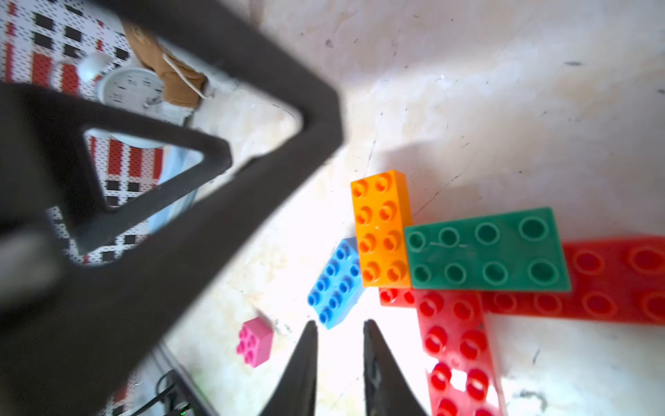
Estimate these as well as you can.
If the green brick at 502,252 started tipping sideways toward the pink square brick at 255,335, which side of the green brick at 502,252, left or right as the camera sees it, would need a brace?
left
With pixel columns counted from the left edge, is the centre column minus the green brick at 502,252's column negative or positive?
negative
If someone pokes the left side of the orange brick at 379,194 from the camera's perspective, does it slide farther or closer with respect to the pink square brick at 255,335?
farther
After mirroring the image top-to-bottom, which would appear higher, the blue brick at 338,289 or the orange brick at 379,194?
the blue brick
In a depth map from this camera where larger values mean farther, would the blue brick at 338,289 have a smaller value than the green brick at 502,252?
no
